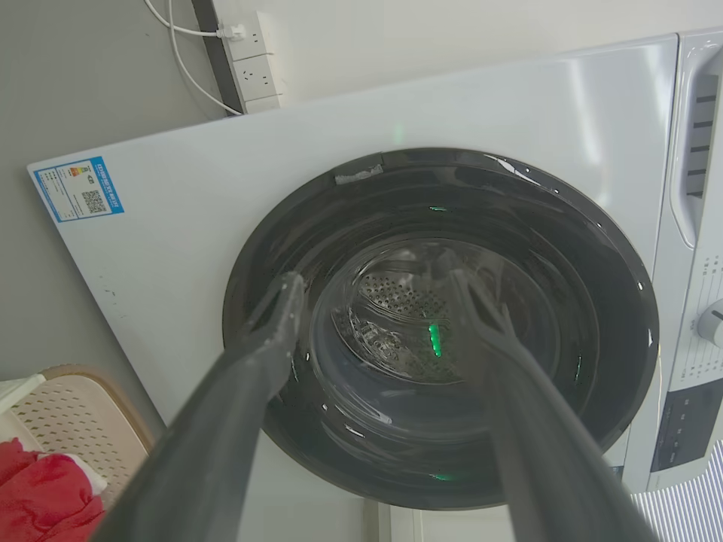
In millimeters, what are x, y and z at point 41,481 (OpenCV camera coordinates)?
(-351, 231, 410)

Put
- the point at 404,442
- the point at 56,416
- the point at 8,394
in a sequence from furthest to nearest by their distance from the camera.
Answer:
the point at 404,442, the point at 56,416, the point at 8,394

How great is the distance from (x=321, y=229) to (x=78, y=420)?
35.0cm

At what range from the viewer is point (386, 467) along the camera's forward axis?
526 millimetres

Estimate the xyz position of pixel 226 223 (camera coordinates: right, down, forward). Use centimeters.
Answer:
(-16.1, -5.7, 45.1)

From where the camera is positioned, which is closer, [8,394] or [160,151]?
[8,394]

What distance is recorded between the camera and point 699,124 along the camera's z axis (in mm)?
322

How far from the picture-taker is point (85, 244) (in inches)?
19.98

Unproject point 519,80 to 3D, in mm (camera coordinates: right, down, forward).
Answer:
(149, -180, 332)

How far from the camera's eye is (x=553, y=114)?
337mm

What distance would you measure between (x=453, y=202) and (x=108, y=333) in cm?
54.5

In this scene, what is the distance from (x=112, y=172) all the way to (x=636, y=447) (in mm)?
783

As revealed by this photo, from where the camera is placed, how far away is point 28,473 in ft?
1.334

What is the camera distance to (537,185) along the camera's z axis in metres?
0.340

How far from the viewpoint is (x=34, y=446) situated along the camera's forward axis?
17.41 inches

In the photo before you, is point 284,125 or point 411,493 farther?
point 411,493

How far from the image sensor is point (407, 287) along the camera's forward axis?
0.465m

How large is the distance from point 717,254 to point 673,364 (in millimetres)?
158

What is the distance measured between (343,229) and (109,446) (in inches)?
14.71

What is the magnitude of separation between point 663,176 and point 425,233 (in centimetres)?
24.8

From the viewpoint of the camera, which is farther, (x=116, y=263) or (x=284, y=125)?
(x=116, y=263)

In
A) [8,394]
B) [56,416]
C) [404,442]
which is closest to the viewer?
[8,394]

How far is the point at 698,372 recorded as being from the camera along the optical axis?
1.492 ft
